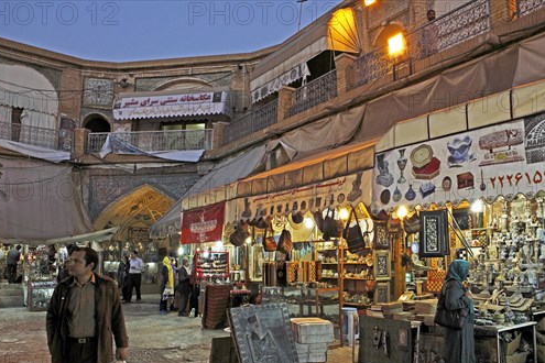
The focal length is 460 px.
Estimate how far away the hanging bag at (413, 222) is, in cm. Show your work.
Opposite edges: (413, 214), (413, 233)
Real size: about 32.5 cm
Size in pixels = 233 - 214 = 19 px
Distance from the camera = focal length * real size / size in pixels = 460 * 32.5 / 19 = 786.8 cm
